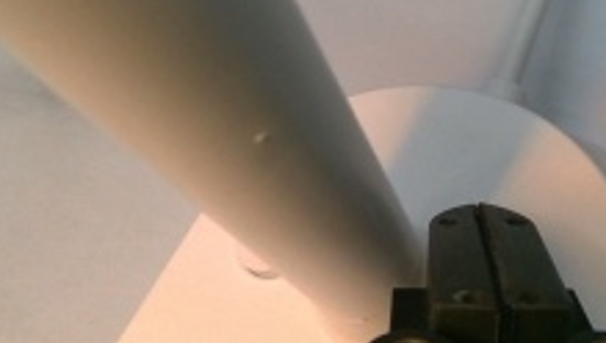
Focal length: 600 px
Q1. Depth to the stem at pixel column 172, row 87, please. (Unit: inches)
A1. 2 in, roughly.

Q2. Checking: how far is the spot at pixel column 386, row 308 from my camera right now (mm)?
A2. It's 83 mm away.

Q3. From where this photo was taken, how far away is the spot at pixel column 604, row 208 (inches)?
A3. The spot at pixel column 604, row 208 sits about 4 in away.

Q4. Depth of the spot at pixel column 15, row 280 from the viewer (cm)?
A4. Roughly 20 cm.

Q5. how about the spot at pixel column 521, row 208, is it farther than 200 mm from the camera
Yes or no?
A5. no

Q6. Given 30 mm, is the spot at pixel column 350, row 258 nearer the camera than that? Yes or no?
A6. no

